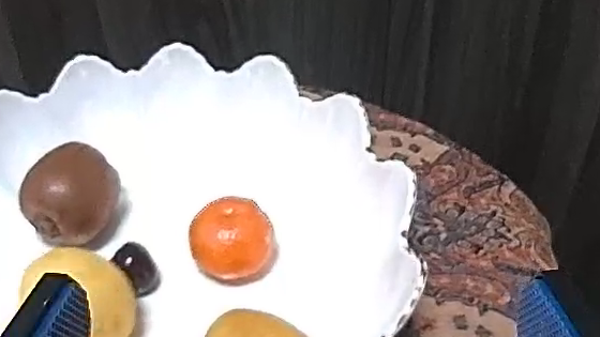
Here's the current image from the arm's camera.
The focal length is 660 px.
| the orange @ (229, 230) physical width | 1.8 inches |
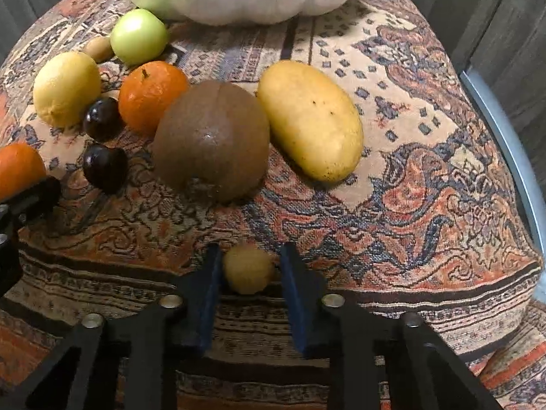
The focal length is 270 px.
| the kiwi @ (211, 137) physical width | 2.0 inches |
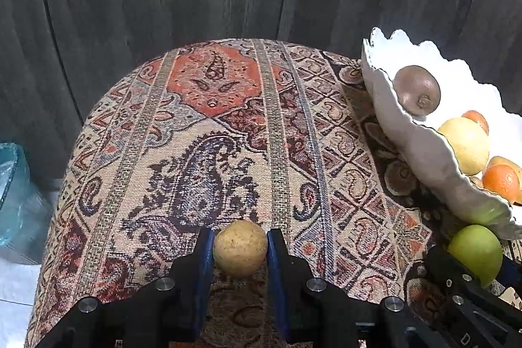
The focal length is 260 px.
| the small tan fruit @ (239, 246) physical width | 0.9 inches |
